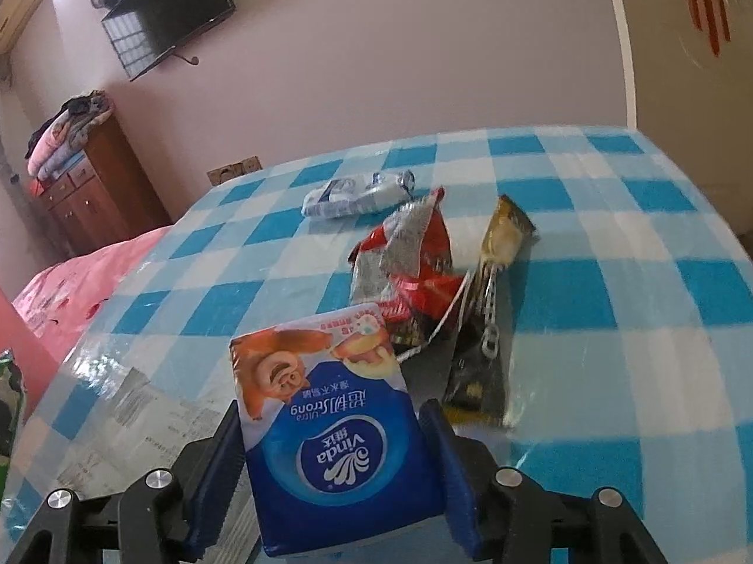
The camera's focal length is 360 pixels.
Vertical direction in the photo, the long flat coffee sachet at (489, 327) to the printed paper slip at (148, 415): down.
The answer for where the crumpled red wrapper at (406, 262) is vertically in the image relative to the tissue pack at (331, 432) is up.
toward the long flat coffee sachet at (489, 327), the camera-relative depth direction for the squashed white wrapper at (353, 195): closer
The tissue pack at (331, 432), as compared with the printed paper slip at (148, 415), is found further to the right in the image.
Horizontal move in the image needed to bring the printed paper slip at (148, 415) to the squashed white wrapper at (353, 195): right.
The squashed white wrapper at (353, 195), as compared with the long flat coffee sachet at (489, 327), is found further to the left in the image.
The printed paper slip at (148, 415), when compared with the crumpled red wrapper at (406, 262) in the photo, sits on the left.
